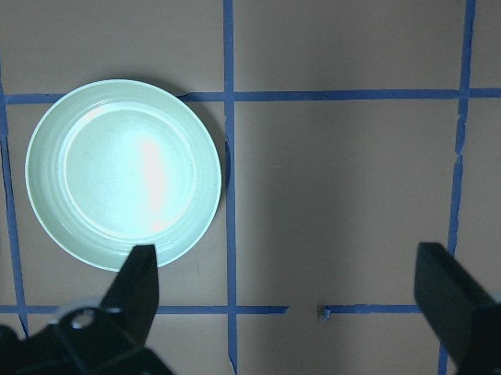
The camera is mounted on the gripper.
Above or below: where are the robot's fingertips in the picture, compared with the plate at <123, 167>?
Below.
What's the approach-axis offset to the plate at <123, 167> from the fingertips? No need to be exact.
11 inches.
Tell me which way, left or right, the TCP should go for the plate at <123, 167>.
Left.
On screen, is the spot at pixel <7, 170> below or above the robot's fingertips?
Above.
